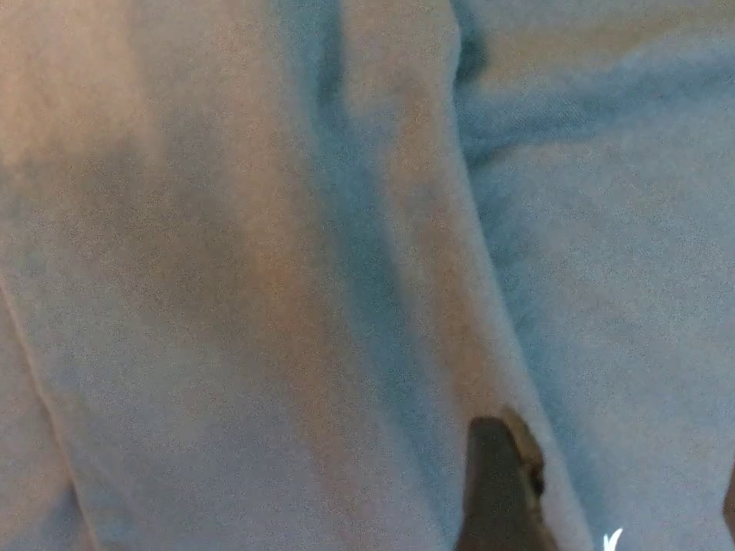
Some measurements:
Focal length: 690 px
I'd like the distance from the camera to the spot at column 93, row 295. Answer: 8.5 inches.
Estimate the distance between the camera and the spot at column 348, row 479. Answer: 8.9 inches.
Tell me the distance from the viewpoint to the spot at column 63, row 318. Answer: 8.6 inches.
How far off is the spot at column 158, row 135 from whoever took this picture? Answer: 8.4 inches.
Give the depth of the spot at column 341, row 357 relative to the camera. Answer: 8.8 inches.
